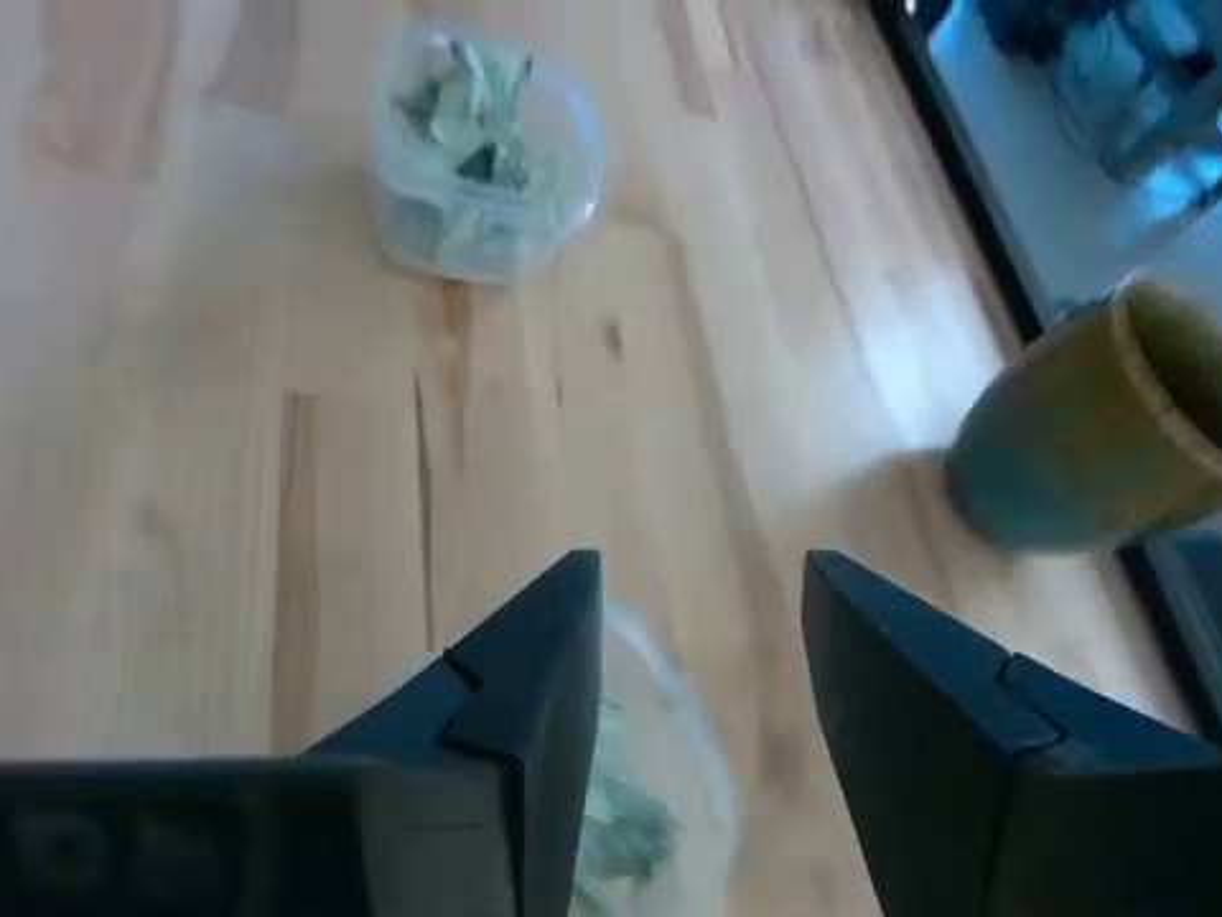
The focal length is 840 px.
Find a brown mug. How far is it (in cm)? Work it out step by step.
Position in the image: (1123, 431)
Edge pixels: (1065, 324), (1145, 530)
Apparent span = sqrt((1145 - 1065)**2 + (530 - 324)**2) = 221 px
True span ~ 8.7 cm
Depth = focal length * true span / apparent span = 840 * 8.7 / 221 = 33.1 cm
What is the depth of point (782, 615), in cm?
31.3
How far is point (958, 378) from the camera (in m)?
0.44
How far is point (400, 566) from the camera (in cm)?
25.7
